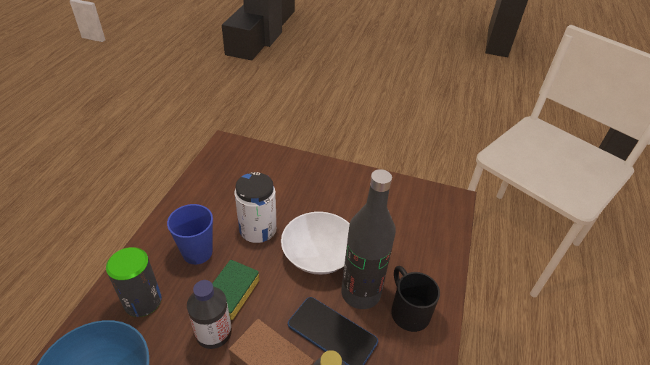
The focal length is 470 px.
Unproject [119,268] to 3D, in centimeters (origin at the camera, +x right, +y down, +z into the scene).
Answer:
(-33.3, 13.9, 75.9)

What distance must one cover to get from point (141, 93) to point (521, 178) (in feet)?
6.912

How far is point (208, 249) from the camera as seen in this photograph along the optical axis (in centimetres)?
90.5

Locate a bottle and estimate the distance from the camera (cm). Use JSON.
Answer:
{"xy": [209, 315], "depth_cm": 73.0}

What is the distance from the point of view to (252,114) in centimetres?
261.6

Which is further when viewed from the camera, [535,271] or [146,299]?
[535,271]

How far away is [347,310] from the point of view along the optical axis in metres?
0.860

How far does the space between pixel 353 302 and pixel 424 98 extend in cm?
215.5

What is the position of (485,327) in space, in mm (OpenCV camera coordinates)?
(592, 536, 1728)

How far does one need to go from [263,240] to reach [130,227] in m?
1.256

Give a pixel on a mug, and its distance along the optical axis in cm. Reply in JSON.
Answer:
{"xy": [416, 295], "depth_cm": 87.4}

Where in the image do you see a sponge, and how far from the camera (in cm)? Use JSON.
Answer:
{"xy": [236, 284], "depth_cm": 85.4}

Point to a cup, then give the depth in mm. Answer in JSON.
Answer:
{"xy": [190, 226], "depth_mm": 926}

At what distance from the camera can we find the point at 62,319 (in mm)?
1676

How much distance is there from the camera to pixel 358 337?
814 mm

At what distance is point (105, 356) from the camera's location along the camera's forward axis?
76.7 centimetres

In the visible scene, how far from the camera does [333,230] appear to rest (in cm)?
97.1

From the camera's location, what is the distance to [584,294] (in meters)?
1.853

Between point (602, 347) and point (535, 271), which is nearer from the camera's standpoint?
point (602, 347)

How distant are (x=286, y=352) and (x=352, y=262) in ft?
0.586

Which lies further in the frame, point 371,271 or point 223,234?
point 223,234
